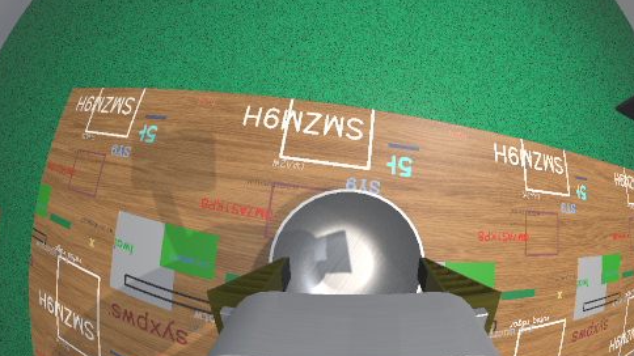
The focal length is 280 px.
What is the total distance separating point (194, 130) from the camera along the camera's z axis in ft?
1.078

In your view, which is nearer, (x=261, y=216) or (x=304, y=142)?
(x=261, y=216)

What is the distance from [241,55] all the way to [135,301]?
1.316 m

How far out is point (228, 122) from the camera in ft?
1.085

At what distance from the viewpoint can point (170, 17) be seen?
55.63 inches

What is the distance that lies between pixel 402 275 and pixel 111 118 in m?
0.451

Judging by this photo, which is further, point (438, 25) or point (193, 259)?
point (438, 25)

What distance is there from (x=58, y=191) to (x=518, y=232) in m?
0.686

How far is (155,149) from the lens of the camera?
32.3 cm

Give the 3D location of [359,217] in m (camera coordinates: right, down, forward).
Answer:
(0.045, 0.043, 0.289)

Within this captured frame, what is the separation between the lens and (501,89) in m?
1.274

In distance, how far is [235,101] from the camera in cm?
33.8

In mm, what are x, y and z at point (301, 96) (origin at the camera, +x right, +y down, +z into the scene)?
(-74, -381, 1248)

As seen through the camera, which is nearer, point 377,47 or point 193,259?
point 193,259

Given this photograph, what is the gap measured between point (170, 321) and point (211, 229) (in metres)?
0.129

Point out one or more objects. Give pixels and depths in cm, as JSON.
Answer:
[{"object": "bowl", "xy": [349, 245], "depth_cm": 29.0}]

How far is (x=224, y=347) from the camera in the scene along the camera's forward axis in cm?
7.4

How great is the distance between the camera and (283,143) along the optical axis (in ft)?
1.061
